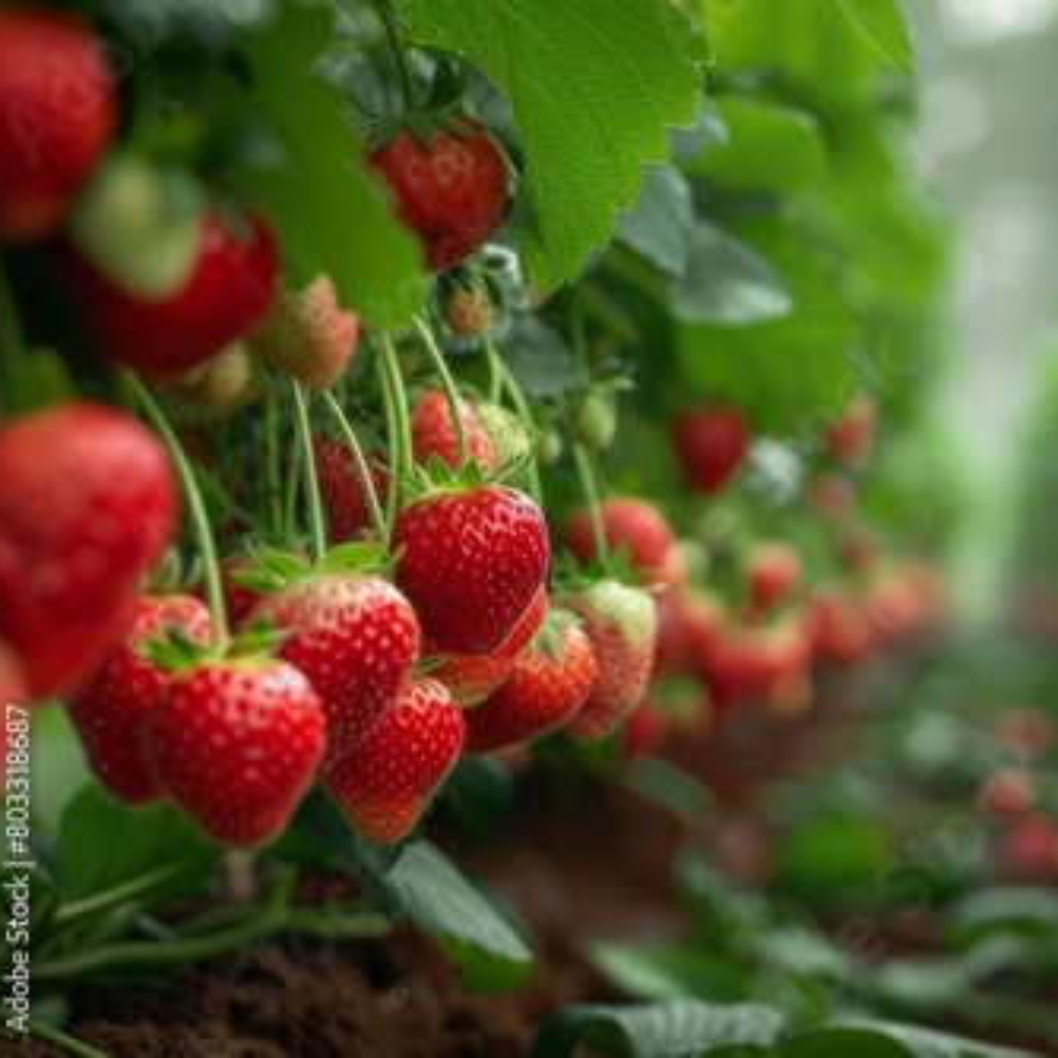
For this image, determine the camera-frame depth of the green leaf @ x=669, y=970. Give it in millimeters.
806 millimeters.
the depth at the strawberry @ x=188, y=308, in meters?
0.414 meters.
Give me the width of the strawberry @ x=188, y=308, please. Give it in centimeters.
2.9 centimeters.
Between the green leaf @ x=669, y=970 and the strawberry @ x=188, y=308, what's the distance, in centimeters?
42.7 centimeters.
